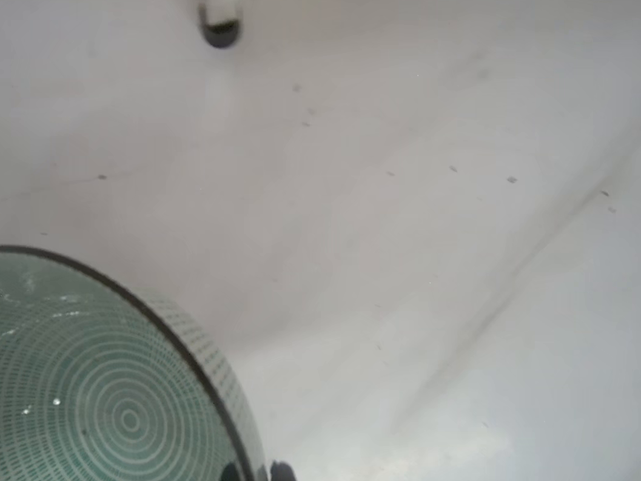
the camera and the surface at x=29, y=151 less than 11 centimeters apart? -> No
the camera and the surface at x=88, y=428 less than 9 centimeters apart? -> No
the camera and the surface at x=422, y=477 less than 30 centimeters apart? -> Yes
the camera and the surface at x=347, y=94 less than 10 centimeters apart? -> No
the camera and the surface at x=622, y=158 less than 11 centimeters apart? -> No
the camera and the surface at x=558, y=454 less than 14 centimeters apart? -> No
